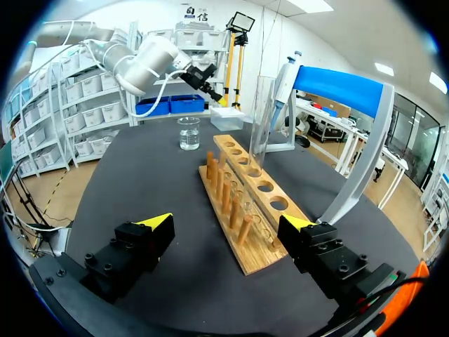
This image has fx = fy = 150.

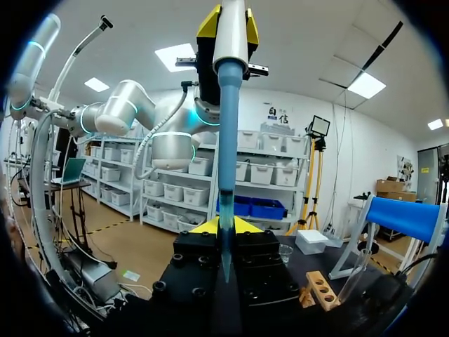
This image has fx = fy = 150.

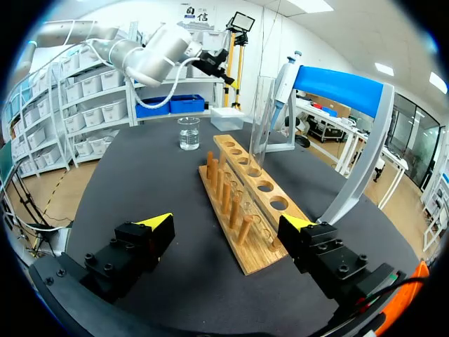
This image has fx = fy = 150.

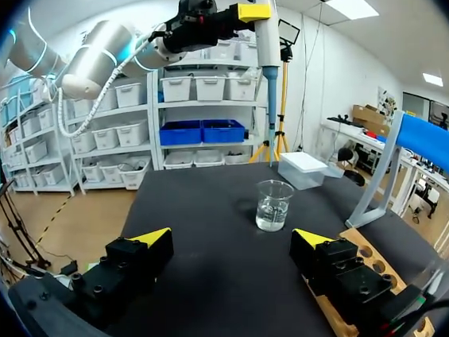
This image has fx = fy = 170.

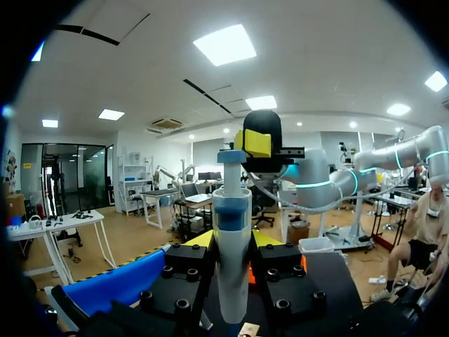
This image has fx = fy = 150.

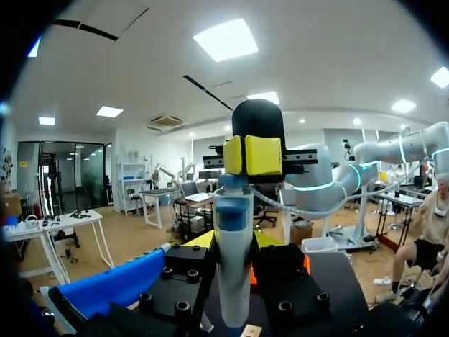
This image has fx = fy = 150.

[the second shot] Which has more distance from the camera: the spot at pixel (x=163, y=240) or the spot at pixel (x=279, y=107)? The spot at pixel (x=279, y=107) is further away.
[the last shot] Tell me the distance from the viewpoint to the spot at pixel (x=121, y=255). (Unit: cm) Somewhere near 159.8 centimeters.
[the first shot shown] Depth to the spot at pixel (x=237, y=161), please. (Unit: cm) I'd say 22.1 centimeters.
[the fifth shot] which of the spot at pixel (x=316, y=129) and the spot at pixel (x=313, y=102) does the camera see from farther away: That would be the spot at pixel (x=316, y=129).
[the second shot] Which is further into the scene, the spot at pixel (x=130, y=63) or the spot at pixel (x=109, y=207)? The farther one is the spot at pixel (x=109, y=207).
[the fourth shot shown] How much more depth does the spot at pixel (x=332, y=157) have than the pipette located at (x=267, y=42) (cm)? About 214.6 centimeters further away.
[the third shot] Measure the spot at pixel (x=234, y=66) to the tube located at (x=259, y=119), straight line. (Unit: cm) I get 238.4 centimeters.
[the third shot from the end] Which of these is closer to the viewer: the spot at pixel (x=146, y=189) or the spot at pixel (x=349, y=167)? The spot at pixel (x=146, y=189), it seems.
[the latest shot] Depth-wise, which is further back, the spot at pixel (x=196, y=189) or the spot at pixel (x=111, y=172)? The spot at pixel (x=111, y=172), I'd say.
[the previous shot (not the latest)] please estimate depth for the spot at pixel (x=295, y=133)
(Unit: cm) It's roughly 476.3 centimeters from the lens.
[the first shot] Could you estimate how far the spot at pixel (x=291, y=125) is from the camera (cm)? Somewhere near 42.6 centimeters.
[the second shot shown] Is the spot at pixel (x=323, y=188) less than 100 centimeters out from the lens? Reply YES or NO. NO
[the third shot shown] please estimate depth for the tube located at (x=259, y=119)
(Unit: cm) Around 15.3 centimeters.
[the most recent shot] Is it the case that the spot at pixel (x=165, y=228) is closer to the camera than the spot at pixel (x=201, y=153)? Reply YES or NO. YES
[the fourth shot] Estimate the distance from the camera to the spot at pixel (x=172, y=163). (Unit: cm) Somewhere near 177.5 centimeters.
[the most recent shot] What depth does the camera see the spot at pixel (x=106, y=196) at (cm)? It's about 437.5 centimeters away.
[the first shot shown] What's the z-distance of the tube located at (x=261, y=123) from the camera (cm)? It's 15.4 centimeters away.
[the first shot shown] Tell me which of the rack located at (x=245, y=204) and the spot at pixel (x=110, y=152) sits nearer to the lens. The rack located at (x=245, y=204) is closest.
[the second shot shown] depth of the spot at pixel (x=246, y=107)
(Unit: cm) Somewhere near 244.6 centimeters.
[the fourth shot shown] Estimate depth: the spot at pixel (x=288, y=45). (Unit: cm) 133.0 centimeters.
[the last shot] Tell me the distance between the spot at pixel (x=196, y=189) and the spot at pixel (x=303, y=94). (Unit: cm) Close to 273.8 centimeters.
